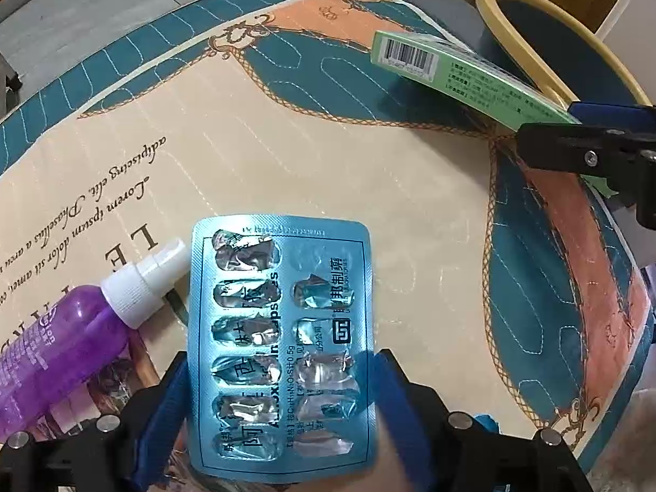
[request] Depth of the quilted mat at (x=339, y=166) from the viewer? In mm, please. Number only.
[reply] 143
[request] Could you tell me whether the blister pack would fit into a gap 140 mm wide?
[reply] Yes
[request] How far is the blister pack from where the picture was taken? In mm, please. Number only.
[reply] 109
